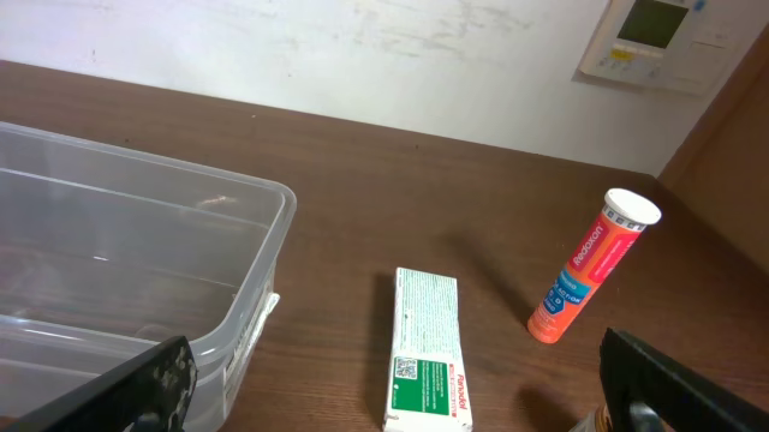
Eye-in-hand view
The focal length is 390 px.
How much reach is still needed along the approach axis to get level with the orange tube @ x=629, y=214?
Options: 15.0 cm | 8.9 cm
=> 15.0 cm
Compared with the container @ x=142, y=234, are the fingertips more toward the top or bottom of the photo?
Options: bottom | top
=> bottom
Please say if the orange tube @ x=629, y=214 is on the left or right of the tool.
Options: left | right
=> right
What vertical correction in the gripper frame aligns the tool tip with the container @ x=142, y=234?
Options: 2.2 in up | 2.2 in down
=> 2.2 in down
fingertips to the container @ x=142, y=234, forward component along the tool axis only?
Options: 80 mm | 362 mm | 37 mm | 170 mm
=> 170 mm
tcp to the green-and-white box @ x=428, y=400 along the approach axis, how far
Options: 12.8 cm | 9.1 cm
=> 9.1 cm
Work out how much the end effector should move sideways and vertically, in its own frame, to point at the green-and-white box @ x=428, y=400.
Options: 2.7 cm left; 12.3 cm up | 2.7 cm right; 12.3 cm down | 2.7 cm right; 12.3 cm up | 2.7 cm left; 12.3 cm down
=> 2.7 cm right; 12.3 cm down
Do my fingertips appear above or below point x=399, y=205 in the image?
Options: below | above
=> below
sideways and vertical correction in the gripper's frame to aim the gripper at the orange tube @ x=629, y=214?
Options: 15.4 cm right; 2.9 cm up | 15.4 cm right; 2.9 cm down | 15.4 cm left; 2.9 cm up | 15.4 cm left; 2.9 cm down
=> 15.4 cm right; 2.9 cm down
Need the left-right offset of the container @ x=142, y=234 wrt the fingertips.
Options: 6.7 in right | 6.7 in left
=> 6.7 in left
